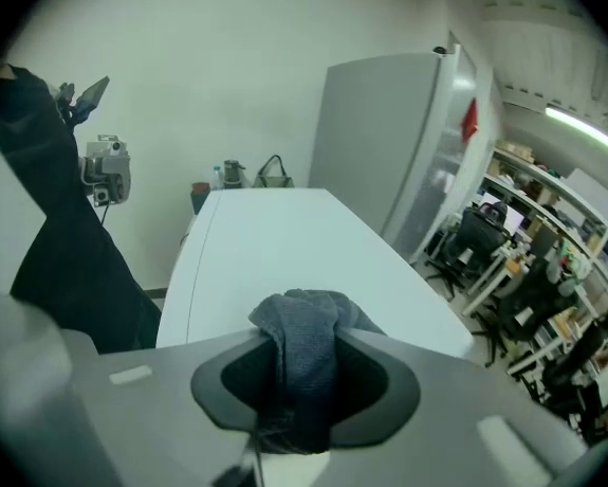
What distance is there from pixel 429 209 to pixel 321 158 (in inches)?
22.08

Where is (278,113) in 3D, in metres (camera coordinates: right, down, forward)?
(-0.133, -0.651, 0.674)

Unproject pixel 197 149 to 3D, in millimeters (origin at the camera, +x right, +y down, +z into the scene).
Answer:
(-541, -473, 659)

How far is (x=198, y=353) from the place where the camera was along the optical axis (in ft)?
0.200

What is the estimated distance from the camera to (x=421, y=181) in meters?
0.376

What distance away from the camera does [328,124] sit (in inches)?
25.27

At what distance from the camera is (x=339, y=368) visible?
0.084 metres

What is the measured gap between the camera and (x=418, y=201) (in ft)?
1.448

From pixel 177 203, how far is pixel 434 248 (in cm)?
301.2

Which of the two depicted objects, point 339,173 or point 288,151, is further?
point 288,151

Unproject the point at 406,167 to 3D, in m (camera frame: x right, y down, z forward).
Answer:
(0.306, -0.231, 0.402)

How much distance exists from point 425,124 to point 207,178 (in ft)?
3.141

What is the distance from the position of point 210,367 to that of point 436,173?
656 millimetres

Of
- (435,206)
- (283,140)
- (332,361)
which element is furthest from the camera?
(283,140)

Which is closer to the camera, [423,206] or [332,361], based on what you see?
[332,361]

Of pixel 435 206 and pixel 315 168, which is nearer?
pixel 435 206

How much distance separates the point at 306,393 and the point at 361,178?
2.090 feet

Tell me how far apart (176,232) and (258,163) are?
2.165 feet

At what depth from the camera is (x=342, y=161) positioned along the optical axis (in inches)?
24.86

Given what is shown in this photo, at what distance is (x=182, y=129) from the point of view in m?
0.577

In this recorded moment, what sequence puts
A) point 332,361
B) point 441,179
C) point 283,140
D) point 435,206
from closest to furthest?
point 332,361 → point 441,179 → point 435,206 → point 283,140

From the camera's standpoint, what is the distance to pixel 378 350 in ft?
0.219

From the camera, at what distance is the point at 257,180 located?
0.776m
